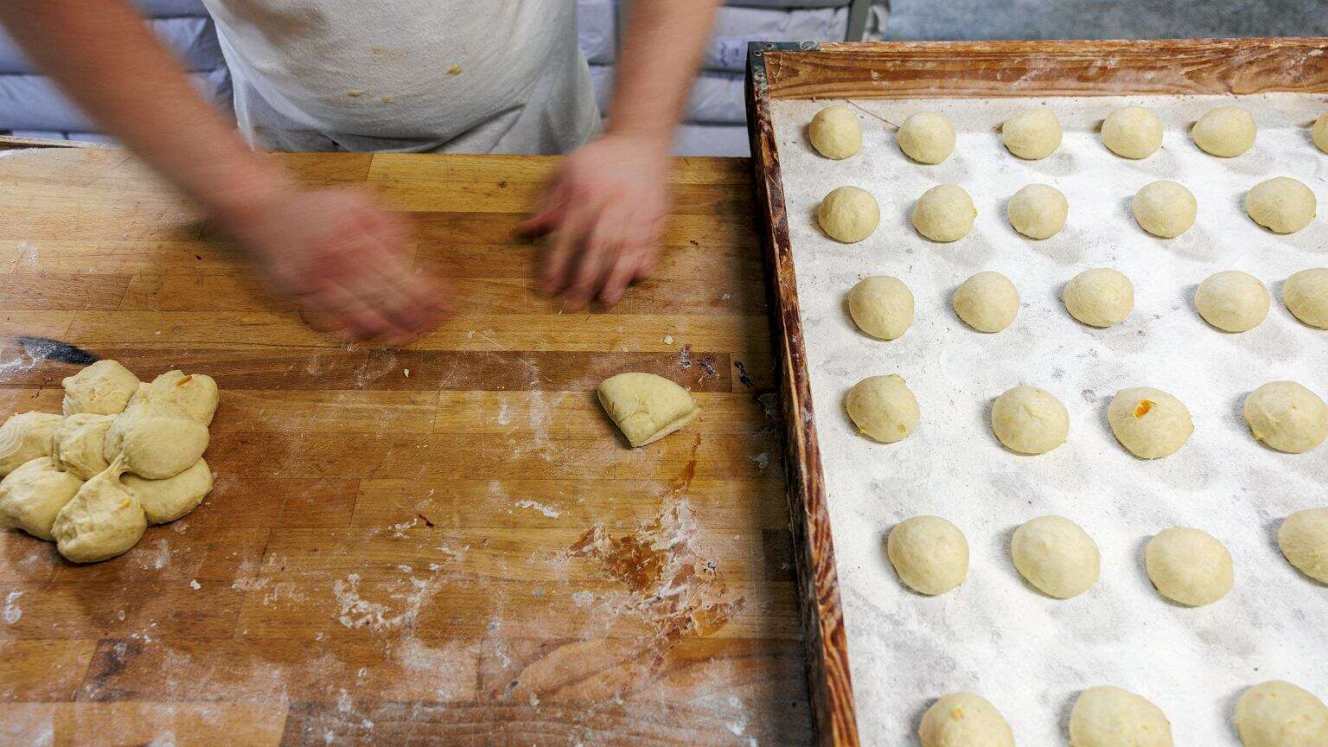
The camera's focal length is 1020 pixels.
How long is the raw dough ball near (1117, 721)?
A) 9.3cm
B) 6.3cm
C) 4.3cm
B
